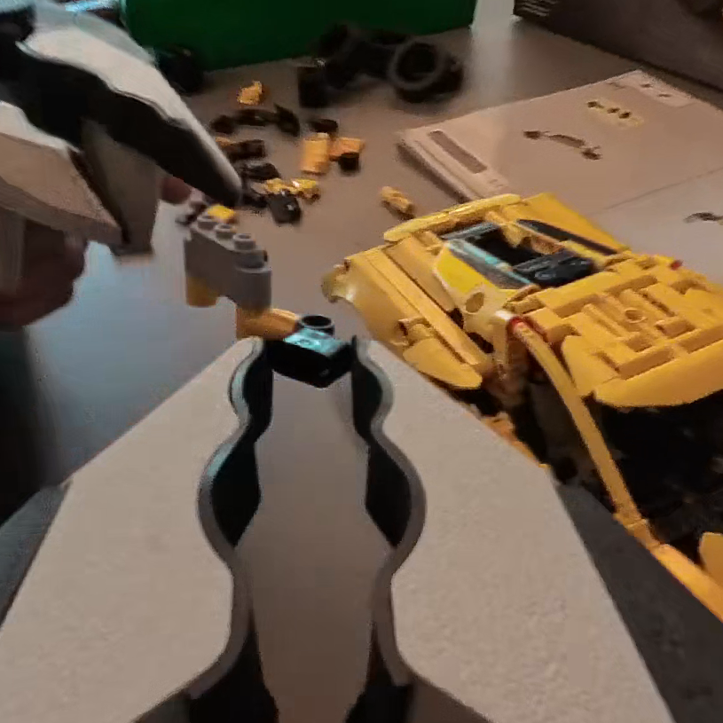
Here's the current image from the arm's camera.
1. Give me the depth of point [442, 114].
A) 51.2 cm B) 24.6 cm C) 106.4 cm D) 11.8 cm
A
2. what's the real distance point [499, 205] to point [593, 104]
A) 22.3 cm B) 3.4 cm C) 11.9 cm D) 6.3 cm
A
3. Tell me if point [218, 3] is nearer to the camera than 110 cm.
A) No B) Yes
B
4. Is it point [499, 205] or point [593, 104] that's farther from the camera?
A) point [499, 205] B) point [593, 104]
B
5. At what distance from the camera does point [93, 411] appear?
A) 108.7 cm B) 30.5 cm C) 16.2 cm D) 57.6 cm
B
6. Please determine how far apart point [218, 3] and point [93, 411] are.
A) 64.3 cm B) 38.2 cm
B
